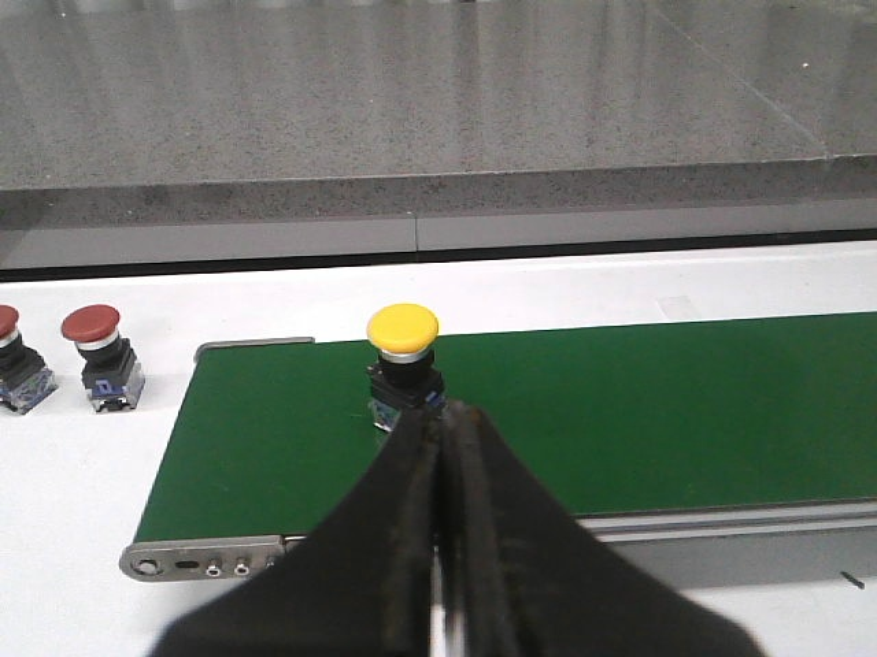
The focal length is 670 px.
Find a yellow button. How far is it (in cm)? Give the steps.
Pixel: (403, 327)
Endpoints: (367, 329), (437, 329)
Span in pixels = 437 - 367 = 70 px
Physical span: about 3.6 cm
Distance from the camera = focal length * physical span / span in pixels = 670 * 3.6 / 70 = 34.5 cm
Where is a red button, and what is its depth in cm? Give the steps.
Pixel: (92, 322)
Endpoints: (62, 323), (117, 323)
Span in pixels = 117 - 62 = 55 px
Physical span: about 3.8 cm
Distance from the camera = focal length * physical span / span in pixels = 670 * 3.8 / 55 = 46.3 cm
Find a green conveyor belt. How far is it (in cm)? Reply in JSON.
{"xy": [747, 411], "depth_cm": 39.7}
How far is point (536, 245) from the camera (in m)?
0.661
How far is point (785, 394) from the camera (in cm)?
40.8
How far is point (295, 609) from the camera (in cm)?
6.1
